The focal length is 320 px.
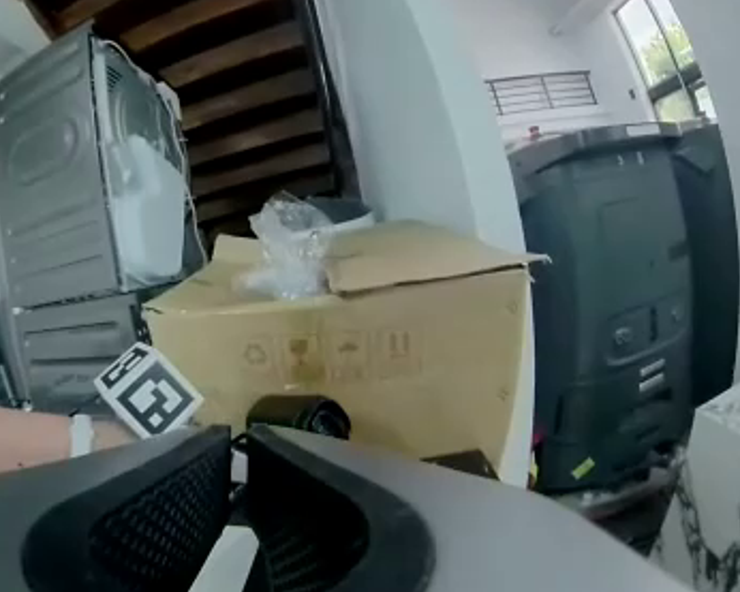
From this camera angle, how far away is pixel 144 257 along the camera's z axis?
0.71m

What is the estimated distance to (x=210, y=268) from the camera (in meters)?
0.76

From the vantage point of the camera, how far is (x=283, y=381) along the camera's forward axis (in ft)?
1.37

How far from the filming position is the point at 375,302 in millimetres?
391

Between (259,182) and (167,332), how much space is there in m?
2.00

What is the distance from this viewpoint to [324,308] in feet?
1.28

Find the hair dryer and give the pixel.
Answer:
(300, 415)

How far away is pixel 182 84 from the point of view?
1.30 metres

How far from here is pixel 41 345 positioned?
621 mm

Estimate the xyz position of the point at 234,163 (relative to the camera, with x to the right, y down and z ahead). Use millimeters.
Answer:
(-897, -932, 1990)

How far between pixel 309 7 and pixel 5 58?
186.5 centimetres

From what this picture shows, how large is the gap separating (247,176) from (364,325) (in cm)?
204.0

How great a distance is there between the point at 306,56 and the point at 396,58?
3.356 ft

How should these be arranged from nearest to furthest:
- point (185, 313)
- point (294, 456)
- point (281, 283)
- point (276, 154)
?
1. point (294, 456)
2. point (185, 313)
3. point (281, 283)
4. point (276, 154)

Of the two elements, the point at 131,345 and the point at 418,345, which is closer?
the point at 418,345

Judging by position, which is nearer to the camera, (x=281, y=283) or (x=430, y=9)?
(x=281, y=283)

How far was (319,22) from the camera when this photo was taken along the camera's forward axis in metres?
1.44

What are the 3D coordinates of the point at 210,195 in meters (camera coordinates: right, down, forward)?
(-1.163, -0.766, 2.150)
